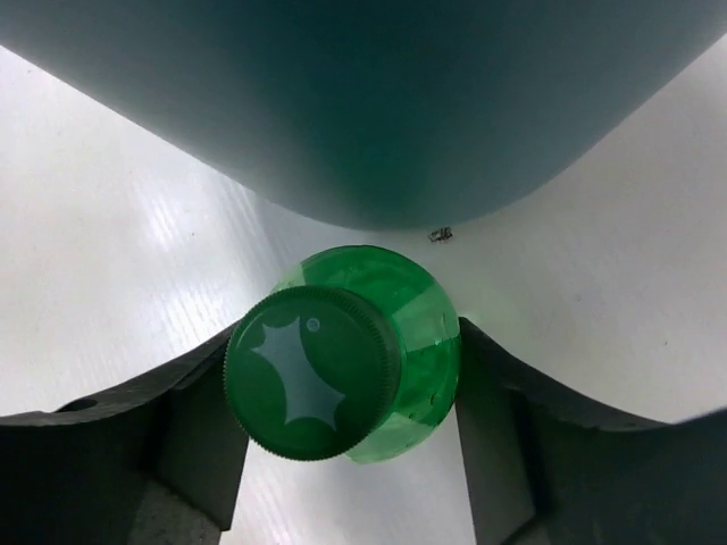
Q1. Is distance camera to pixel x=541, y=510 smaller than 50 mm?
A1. No.

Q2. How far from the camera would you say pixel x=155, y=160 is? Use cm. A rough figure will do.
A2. 26 cm.

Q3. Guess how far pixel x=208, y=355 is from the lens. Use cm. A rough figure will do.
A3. 10 cm.

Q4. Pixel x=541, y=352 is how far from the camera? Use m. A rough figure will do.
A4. 0.22 m.

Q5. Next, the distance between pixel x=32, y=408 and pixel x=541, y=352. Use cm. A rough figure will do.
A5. 28 cm.

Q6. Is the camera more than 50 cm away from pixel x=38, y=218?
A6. No.

